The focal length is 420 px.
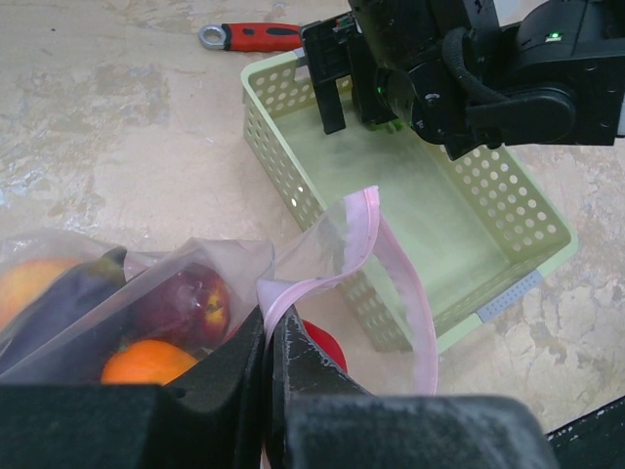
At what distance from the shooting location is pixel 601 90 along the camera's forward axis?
0.724 ft

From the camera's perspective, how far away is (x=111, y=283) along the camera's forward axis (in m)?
0.249

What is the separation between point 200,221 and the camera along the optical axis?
397mm

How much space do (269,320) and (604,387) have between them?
1.531 ft

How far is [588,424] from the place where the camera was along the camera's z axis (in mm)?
415

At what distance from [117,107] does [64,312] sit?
0.261m

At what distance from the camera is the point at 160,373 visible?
0.227 metres

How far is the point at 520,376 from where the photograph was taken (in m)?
0.420

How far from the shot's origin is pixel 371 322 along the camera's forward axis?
371 millimetres

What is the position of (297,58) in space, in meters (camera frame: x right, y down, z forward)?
(-0.015, -0.165, 0.393)

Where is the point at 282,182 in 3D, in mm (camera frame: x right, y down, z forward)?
(-29, -50, 401)

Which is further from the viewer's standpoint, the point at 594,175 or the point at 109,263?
the point at 594,175

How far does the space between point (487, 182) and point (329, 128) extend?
0.607 ft

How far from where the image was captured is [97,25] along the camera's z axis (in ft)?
1.478

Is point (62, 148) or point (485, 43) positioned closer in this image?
point (485, 43)

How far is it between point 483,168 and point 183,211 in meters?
0.317

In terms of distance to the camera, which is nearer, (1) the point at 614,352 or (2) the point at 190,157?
(2) the point at 190,157
